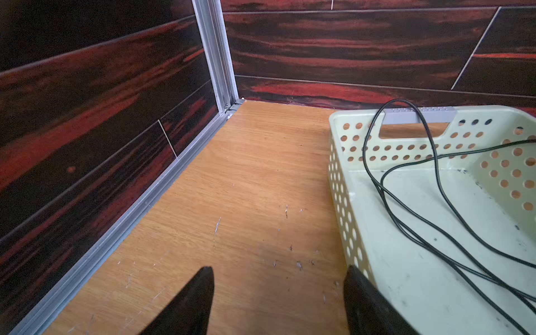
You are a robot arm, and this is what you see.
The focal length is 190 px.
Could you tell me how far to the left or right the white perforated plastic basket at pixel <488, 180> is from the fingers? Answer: Right 26.3 centimetres
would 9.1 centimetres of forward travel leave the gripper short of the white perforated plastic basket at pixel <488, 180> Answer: Yes
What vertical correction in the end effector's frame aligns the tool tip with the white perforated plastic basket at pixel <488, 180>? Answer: Down 2.6 centimetres
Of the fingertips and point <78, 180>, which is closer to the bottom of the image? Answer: The fingertips
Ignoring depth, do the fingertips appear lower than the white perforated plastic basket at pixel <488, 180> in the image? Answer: Yes
